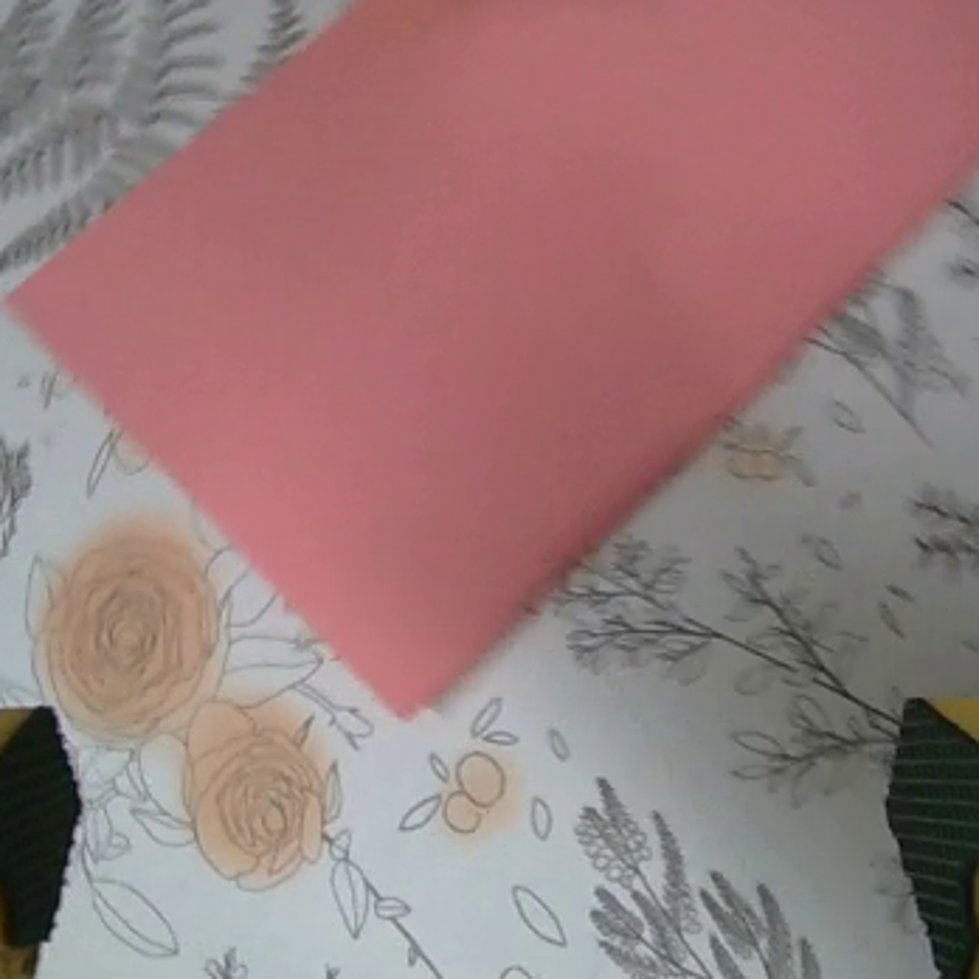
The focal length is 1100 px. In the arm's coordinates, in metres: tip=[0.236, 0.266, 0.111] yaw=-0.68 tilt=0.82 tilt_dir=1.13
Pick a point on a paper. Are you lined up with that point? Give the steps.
Paper: at (606, 198)
Going straight down, the gripper lands at: (629, 747)
Error right in the image ≈ 0.003 m
Error up in the image ≈ 0.098 m
Image right, in the arm's axes = (cos(yaw), sin(yaw)) = (cos(-0.68), sin(-0.68)) = (0.778, -0.629)
Image up, in the arm's axes = (-sin(yaw), cos(yaw)) = (0.629, 0.778)
Move = error right * image right + error up * image up = 0.003 * (0.778, -0.629) + 0.098 * (0.629, 0.778) = (0.064, 0.074) m
Goal = tip + move = (0.236, 0.266) + (0.064, 0.074) = (0.300, 0.340) m
Distance to move = sqrt(0.064^2 + 0.074^2) = 0.098 m
Lined up (within 0.02 m)? 0.098 >= 0.02, so no
